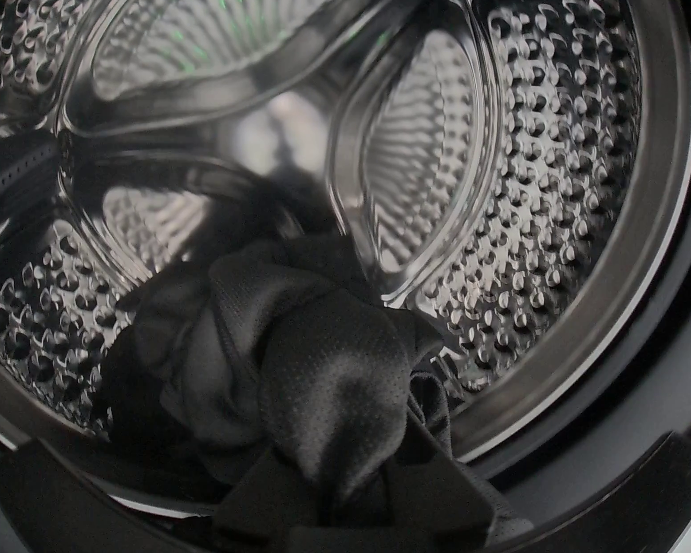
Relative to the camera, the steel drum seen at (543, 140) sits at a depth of 6.5 inches.
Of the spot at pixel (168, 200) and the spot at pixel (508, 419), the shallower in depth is the spot at pixel (508, 419).
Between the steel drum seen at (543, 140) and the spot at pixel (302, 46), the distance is 9.7 inches.
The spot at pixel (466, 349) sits 9.6 inches from the camera.
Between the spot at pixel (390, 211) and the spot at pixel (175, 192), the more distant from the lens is the spot at pixel (390, 211).
